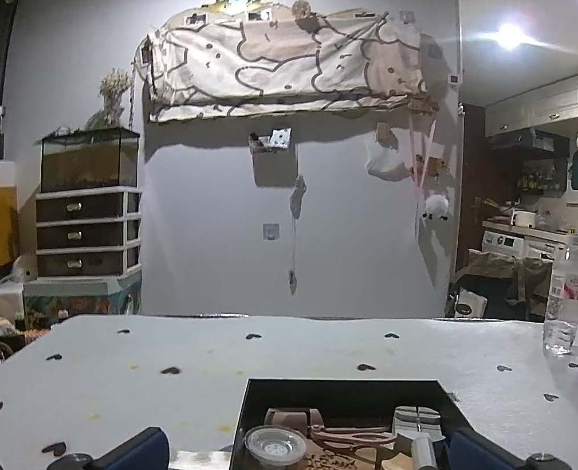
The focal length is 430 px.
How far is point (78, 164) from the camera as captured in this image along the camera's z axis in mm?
1294

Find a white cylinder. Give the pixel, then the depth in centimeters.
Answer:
(423, 461), 29.6 centimeters

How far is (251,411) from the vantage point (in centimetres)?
38.4

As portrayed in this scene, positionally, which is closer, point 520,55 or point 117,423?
point 117,423

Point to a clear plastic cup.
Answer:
(275,446)

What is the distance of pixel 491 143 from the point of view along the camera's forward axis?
134.20 inches

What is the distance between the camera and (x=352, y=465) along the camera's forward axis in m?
0.330

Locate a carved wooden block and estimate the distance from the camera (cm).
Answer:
(339, 467), 32.4 cm

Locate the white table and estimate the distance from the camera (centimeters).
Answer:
[252,361], 63.0 centimeters

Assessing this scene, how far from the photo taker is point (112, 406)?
46.6 centimetres

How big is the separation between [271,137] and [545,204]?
2.775 meters

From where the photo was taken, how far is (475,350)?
2.273 ft

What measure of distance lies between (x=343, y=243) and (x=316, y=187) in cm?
22.0

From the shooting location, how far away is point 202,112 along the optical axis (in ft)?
4.666

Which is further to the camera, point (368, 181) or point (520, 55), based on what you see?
point (520, 55)

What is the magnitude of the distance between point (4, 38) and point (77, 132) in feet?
2.396

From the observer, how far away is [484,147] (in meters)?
3.534

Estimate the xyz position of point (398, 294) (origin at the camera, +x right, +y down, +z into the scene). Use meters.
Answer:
(0.400, 0.211, 1.515)

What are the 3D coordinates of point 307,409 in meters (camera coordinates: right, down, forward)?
(0.018, 0.169, 0.392)

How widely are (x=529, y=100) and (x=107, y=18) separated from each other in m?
2.802

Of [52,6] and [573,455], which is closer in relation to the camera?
[573,455]
